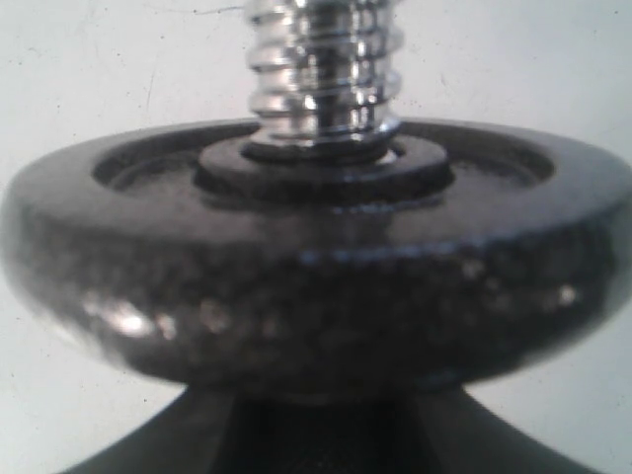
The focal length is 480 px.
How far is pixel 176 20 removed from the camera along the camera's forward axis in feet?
0.597

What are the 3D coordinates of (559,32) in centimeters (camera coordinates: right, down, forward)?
(8.3, -6.2, 16.6)

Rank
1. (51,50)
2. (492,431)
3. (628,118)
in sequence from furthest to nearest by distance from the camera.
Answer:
(51,50), (628,118), (492,431)

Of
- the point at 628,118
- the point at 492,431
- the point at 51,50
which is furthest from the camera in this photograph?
the point at 51,50

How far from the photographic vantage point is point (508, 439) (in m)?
0.067

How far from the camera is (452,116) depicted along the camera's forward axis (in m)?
0.169

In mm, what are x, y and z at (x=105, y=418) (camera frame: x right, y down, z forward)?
(-78, 76, 184)

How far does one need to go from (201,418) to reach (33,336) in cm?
14.7

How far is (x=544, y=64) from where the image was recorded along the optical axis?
166mm

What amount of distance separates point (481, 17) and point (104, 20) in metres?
0.138

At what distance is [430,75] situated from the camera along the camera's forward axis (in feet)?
0.559

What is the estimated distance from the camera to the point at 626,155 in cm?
16.3

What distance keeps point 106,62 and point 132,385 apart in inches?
4.79

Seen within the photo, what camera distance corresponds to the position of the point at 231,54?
17.9cm

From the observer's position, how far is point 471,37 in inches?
6.66

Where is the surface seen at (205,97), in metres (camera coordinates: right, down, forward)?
(-0.040, -0.044, 0.180)

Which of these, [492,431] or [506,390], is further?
[506,390]

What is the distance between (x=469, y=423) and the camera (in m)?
0.071

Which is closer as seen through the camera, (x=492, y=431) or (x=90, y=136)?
(x=492, y=431)

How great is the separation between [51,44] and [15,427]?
0.484 ft

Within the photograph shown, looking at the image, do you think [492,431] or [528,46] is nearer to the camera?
[492,431]
